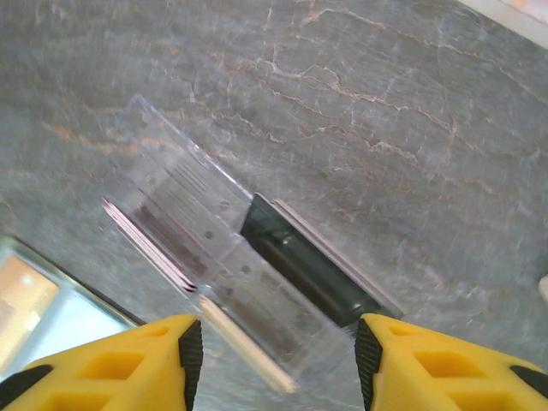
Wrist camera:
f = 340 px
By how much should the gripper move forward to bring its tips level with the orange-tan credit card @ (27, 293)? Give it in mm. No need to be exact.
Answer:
153 millimeters
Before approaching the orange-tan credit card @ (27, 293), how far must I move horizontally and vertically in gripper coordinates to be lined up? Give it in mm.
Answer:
215 millimeters left / 122 millimeters down
